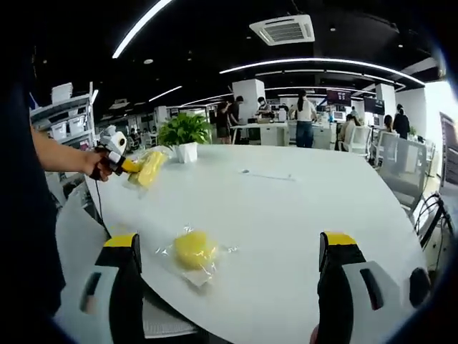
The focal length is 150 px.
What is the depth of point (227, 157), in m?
1.02
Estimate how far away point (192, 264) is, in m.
0.23
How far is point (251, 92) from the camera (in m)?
4.83
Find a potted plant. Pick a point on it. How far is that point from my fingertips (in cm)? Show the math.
Where the fingertips would meet: at (242, 231), depth ≈ 12.8 cm
Potted plant: at (183, 132), depth ≈ 83.0 cm
Forward = object depth − fingertip depth = 83.0 − 12.8 = 70.2 cm
Right of the fingertips ≈ -28.0 cm
Down from the fingertips ≈ -27.3 cm
Straight-line distance = √(forward² + right² + down²) = √(70.2² + (-28.0)² + (-27.3)²) = 80.4 cm
